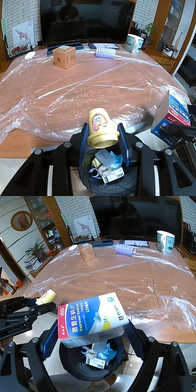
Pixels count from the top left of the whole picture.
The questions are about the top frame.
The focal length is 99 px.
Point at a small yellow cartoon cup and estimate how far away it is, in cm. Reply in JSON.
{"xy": [100, 126], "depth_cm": 9.9}
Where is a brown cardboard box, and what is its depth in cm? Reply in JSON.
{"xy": [64, 57], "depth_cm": 24.7}
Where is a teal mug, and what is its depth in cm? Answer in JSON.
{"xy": [134, 43], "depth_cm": 39.1}
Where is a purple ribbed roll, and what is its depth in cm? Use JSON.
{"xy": [105, 53], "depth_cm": 33.3}
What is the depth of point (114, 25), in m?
1.08
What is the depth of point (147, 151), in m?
0.07
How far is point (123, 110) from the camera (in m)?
0.21
